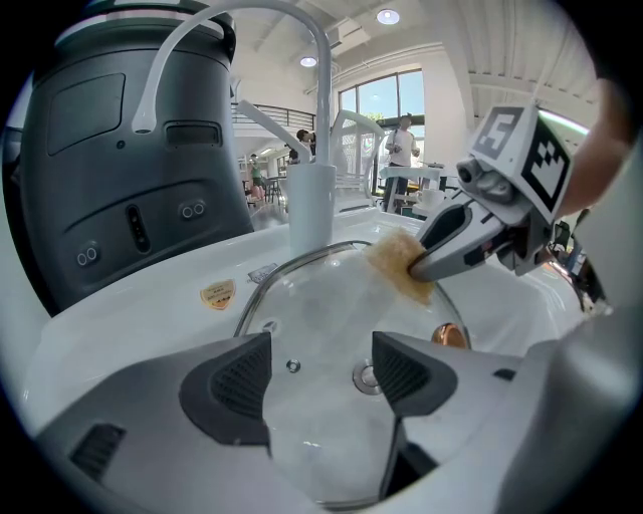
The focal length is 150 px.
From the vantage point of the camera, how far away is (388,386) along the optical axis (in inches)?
2.50

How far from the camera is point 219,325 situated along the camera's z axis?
0.349 ft

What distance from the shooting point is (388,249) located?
5.71 inches

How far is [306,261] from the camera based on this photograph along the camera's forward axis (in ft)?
0.537

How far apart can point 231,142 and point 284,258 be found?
354 millimetres

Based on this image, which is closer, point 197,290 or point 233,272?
point 197,290

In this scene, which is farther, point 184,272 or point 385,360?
point 184,272

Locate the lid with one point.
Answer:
[323, 300]

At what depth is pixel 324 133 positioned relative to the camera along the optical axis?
137mm

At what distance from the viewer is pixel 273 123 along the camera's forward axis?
0.103 meters

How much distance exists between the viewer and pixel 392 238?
0.146m

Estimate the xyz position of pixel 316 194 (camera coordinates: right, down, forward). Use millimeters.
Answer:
(-7, -62, 145)

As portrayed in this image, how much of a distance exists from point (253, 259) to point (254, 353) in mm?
143

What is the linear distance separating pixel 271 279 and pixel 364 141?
935 millimetres

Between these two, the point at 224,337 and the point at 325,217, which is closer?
the point at 224,337

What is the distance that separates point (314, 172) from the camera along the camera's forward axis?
0.134 meters

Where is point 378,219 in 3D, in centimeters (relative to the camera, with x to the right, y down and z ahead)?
(13.5, -9.2, 35.9)

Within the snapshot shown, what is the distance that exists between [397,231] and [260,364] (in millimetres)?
161
